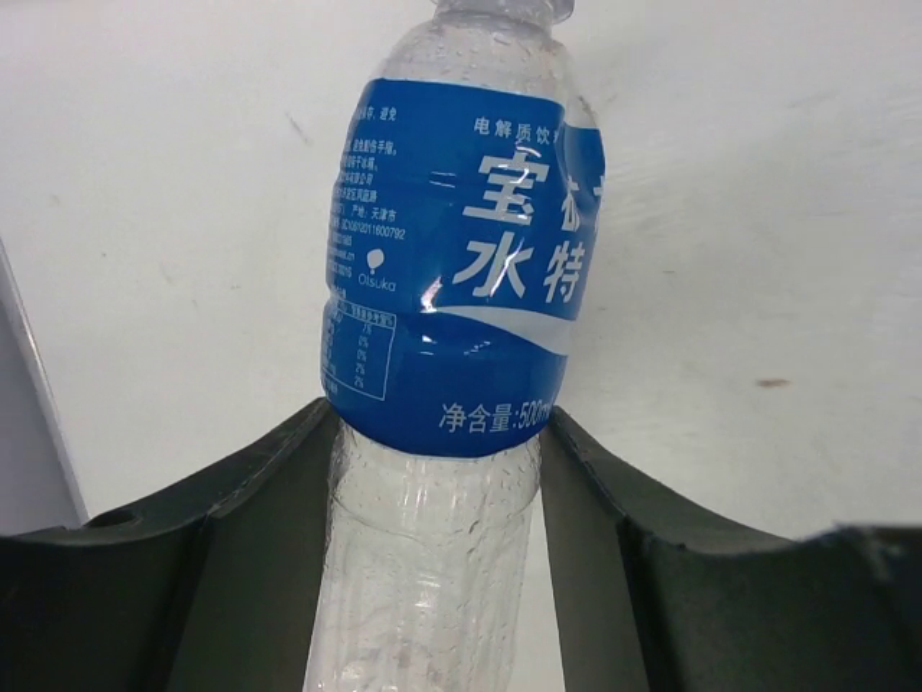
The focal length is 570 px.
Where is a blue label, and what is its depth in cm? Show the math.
Pixel: (468, 191)
Opposite edges: (433, 454), (480, 90)
Span in pixels = √((480 - 433)² + (454 - 90)²) = 367 px
Actual span ≈ 7.2 cm
Distance = focal length · actual span / span in pixels = 570 · 7.2 / 367 = 11.2 cm
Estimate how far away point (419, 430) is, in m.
0.117
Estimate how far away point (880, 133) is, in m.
0.235
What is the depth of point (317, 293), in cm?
29.1
